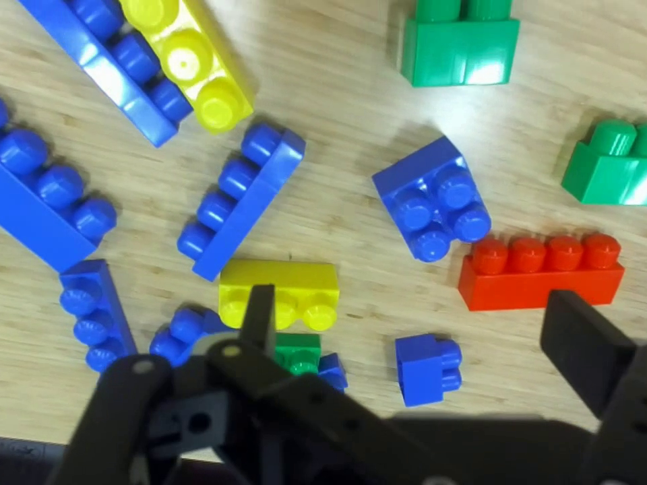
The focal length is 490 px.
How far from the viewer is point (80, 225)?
0.360 meters

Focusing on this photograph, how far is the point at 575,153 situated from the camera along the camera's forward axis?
38.2 cm

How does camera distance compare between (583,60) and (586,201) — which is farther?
(586,201)

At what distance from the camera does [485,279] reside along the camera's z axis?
41.0 centimetres

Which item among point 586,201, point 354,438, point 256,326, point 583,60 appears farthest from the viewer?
point 586,201

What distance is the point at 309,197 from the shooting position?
15.37 inches

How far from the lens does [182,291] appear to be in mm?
434

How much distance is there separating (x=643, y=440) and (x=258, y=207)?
303 millimetres

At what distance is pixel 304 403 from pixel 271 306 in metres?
0.053

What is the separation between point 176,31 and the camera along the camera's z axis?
283 mm

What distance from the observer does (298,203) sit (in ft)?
1.289

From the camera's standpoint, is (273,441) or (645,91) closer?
(273,441)

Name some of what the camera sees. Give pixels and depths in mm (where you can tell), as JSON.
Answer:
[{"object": "yellow brick", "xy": [280, 276]}, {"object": "red brick", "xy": [541, 290]}, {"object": "small blue block", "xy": [418, 372], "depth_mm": 471}, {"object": "green brick", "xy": [298, 347], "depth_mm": 451}, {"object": "chunkier blue block", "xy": [433, 199], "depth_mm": 350}]

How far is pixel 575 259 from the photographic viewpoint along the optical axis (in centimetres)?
41.1

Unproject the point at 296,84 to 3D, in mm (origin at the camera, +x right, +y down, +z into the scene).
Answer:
(-19, -109, 342)

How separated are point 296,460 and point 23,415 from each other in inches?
20.24

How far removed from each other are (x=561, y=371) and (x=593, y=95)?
28.8 cm

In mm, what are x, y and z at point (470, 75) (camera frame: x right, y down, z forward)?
(93, -106, 317)
